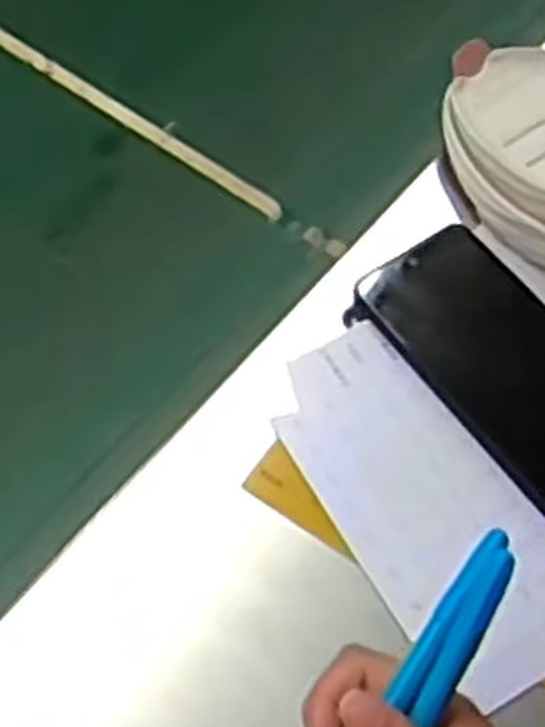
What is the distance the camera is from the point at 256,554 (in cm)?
54.7

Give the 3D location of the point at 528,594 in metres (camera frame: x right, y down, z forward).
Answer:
(0.115, 0.103, 0.523)

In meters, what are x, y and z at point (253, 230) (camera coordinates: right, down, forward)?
(-0.011, -0.078, 0.661)

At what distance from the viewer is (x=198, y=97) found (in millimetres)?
723

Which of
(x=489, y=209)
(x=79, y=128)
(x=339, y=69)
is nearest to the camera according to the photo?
(x=489, y=209)

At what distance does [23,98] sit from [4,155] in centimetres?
4.5

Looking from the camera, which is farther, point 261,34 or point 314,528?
point 261,34

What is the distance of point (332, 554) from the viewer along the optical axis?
537mm

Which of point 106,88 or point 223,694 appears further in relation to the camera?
point 106,88

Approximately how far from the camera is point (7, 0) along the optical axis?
0.756 m

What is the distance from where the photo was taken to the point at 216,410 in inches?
22.97

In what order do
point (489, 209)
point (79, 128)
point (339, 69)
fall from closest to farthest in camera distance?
1. point (489, 209)
2. point (79, 128)
3. point (339, 69)

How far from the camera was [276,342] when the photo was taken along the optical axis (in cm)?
60.1

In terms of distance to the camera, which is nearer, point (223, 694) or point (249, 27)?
point (223, 694)

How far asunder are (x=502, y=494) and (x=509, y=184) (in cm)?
17.0

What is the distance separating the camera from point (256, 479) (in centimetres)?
56.1

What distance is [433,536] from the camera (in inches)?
21.17

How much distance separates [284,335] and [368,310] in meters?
0.046

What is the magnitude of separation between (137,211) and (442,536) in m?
0.266

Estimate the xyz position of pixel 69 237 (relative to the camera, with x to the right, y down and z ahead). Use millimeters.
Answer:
(-119, -74, 663)

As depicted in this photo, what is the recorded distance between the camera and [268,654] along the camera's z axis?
518 millimetres

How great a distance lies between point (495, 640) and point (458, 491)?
0.071 m

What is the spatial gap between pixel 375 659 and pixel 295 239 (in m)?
0.294
